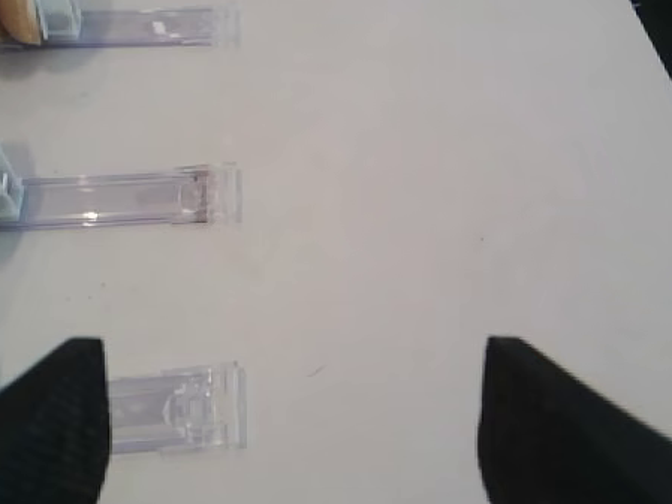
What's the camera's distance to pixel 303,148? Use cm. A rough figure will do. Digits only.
43
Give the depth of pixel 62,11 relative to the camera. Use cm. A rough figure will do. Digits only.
46
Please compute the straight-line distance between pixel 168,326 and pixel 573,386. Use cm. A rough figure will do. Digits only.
28
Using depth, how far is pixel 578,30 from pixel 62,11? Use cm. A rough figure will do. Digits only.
34
